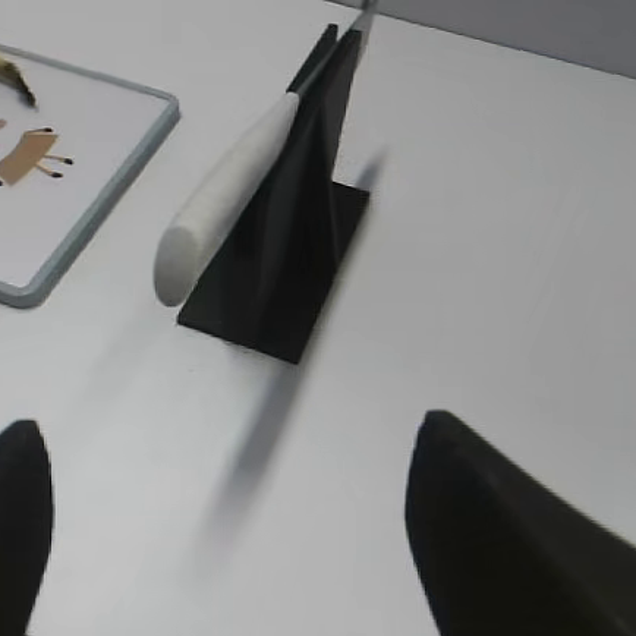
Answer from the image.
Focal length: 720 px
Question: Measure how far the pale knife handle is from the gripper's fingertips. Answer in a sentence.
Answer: The distance separating the pale knife handle from the fingertips is 16.6 cm.

